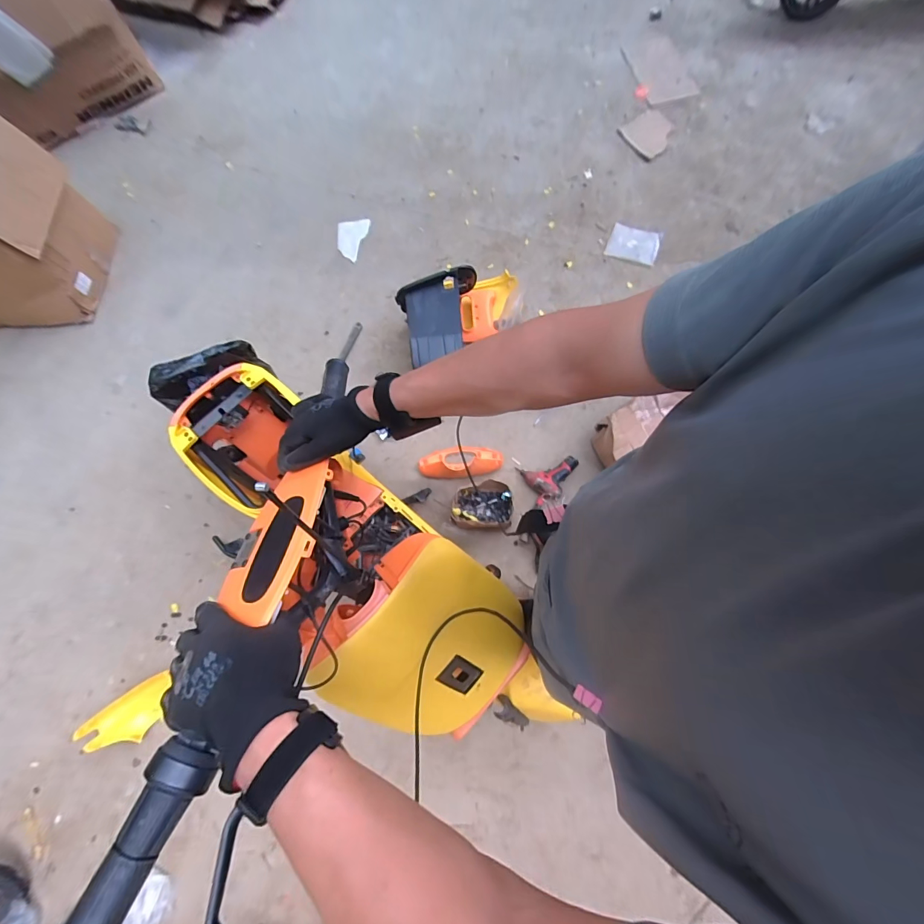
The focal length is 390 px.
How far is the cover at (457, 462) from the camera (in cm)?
143.3
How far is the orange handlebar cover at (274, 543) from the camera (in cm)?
43.1
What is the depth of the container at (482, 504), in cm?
140.9
